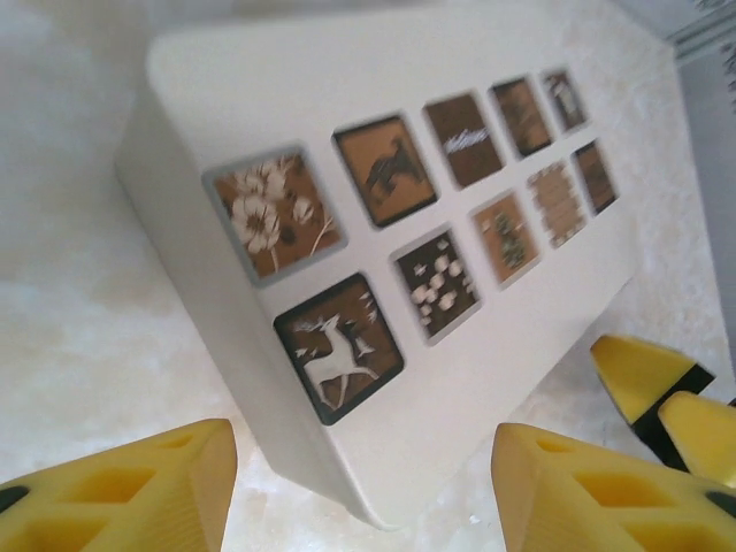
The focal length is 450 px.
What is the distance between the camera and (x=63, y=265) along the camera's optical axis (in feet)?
0.591

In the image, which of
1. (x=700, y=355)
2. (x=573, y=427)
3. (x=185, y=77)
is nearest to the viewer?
(x=185, y=77)

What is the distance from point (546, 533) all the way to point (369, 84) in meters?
0.158

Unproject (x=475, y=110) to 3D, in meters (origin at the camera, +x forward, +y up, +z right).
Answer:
(0.209, 0.078, 0.053)

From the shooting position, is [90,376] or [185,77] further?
[90,376]

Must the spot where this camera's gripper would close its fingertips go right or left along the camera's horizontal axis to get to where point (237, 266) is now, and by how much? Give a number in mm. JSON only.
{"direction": "left", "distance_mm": 38}

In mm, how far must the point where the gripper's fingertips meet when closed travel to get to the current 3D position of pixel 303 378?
50

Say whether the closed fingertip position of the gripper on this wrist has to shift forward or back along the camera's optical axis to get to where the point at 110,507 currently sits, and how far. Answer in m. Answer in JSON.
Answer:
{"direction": "back", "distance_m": 0.034}

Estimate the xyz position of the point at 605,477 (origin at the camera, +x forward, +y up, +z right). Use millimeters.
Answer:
(71, -31, 39)

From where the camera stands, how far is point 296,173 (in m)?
0.150

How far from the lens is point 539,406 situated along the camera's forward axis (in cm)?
33.7

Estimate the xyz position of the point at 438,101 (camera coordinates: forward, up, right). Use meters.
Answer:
(0.195, 0.077, 0.034)

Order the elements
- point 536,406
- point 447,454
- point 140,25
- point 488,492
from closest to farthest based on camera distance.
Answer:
point 447,454 < point 140,25 < point 488,492 < point 536,406

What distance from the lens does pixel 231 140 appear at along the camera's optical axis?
0.139 meters

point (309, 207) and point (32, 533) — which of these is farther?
point (309, 207)

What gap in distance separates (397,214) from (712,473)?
0.554 feet

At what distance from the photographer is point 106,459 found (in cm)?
7.3

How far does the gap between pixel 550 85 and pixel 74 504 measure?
279 mm

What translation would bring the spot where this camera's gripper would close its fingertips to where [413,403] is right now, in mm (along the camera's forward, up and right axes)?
(69, -10, 18)

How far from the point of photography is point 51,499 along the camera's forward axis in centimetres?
6.1

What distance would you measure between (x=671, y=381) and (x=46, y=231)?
0.356 m

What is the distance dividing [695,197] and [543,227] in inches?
20.12

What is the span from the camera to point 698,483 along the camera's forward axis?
6.7cm

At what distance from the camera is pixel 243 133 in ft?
0.466

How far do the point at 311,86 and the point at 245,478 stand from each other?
17.1 cm

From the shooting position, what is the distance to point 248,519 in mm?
205
